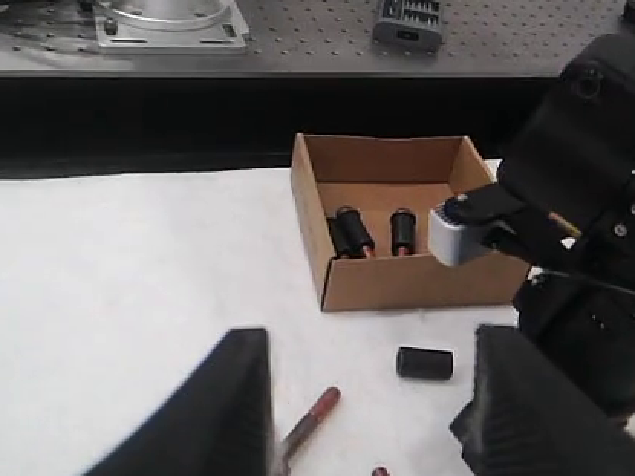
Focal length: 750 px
nearest to cam (the surface at (9, 335)|the surface at (568, 20)):
The surface at (9, 335).
the surface at (413, 342) distance from viewpoint:
50.8 cm.
closer to viewer the cardboard box near (409, 285) vs the surface at (548, 115):
The surface at (548, 115).
the surface at (406, 100) z-depth:
71.4 cm.
the surface at (519, 207) range from camera:
34.2 cm.
Euclidean distance the surface at (413, 342) to the cardboard box near (409, 285):
3.8 cm.
the surface at (390, 213) camera depth:
61.5 cm.
Euclidean distance the surface at (568, 20) to the surface at (390, 213):
42.2 cm.
